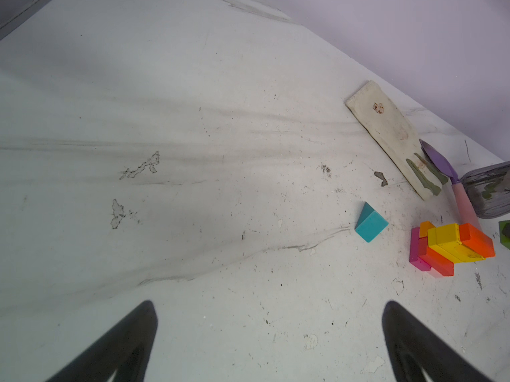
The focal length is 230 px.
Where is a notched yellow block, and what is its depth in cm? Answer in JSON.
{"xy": [447, 233], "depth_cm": 32.6}
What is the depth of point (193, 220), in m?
0.250
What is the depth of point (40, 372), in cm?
16.7
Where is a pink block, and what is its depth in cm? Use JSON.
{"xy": [416, 261], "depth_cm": 35.1}
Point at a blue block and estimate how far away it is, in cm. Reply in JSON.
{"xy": [372, 223], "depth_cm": 33.3}
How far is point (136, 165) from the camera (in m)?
0.247
